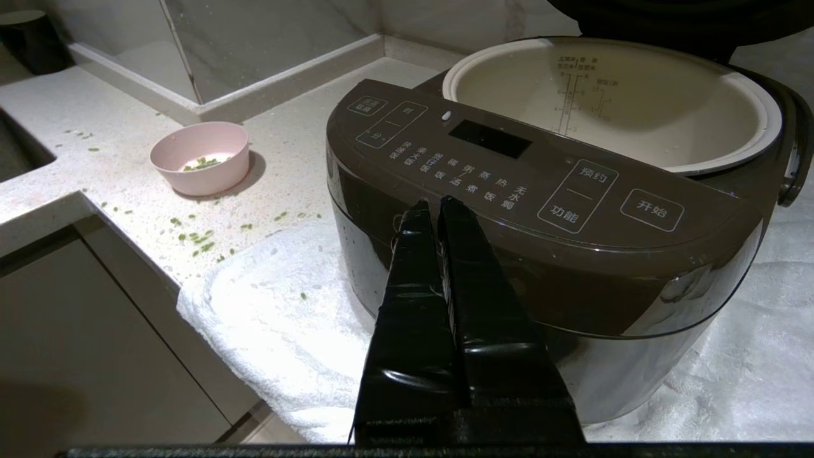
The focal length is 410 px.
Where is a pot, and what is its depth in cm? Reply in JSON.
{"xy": [623, 102], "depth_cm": 40.2}
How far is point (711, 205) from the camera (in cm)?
16.8
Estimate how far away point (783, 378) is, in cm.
30.7
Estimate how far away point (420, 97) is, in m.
0.244
